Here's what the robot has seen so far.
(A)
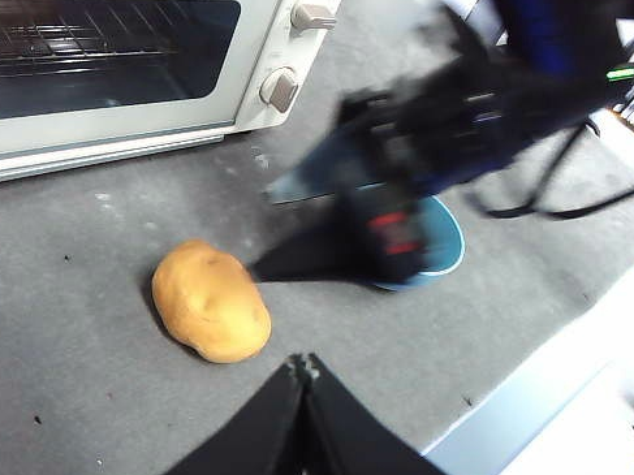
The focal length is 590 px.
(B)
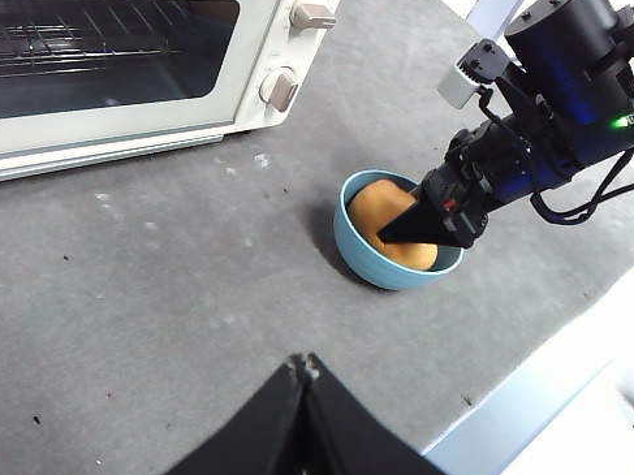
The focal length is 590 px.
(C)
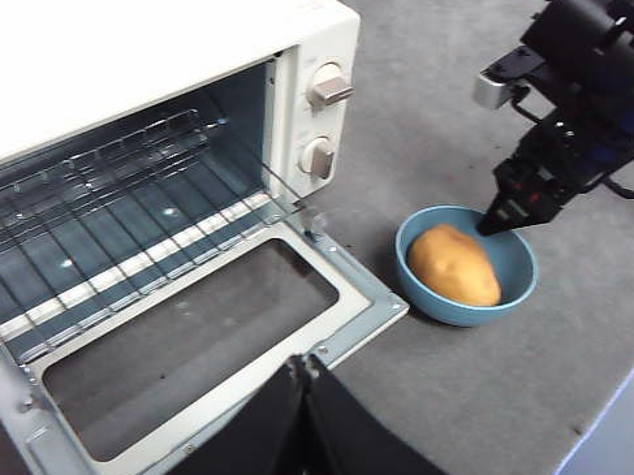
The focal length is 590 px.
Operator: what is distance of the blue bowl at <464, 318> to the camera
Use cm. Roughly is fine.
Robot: 49
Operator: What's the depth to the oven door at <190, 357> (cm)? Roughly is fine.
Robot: 48
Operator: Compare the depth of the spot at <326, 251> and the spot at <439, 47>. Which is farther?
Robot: spot at <439, 47>
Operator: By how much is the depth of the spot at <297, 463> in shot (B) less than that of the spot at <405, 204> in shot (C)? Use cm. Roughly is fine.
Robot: 52
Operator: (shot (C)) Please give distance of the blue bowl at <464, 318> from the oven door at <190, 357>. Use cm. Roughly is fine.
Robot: 23
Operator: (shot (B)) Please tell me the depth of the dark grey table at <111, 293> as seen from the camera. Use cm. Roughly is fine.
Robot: 41
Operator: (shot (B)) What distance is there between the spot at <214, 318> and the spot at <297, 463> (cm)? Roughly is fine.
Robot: 34
